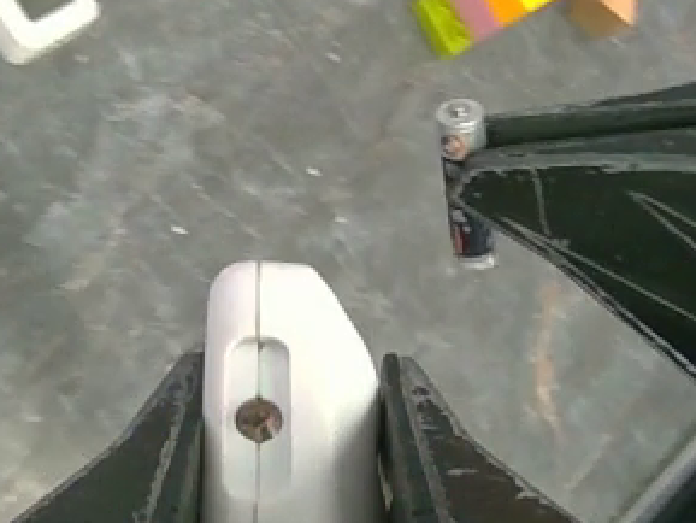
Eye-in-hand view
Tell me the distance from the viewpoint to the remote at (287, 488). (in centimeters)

roughly 11.3 cm

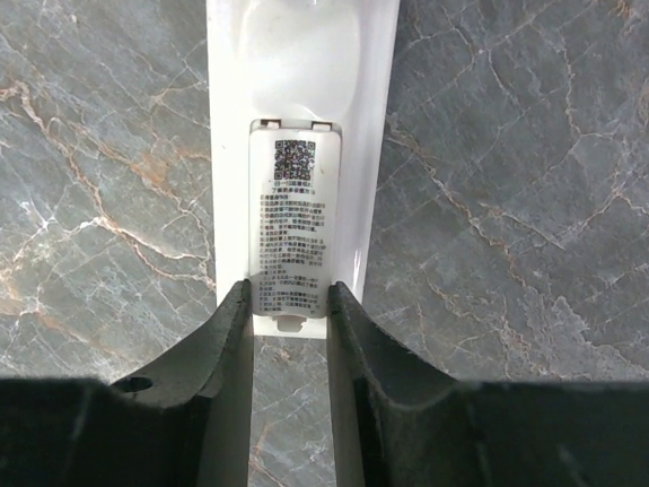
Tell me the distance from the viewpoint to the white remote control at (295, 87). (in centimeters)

roughly 12.3 cm

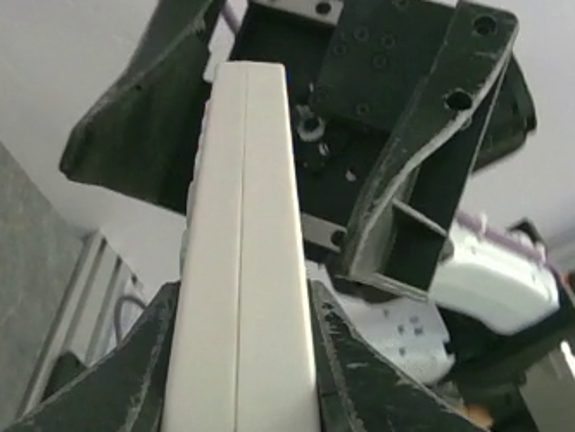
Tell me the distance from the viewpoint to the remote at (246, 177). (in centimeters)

roughly 14.0 cm

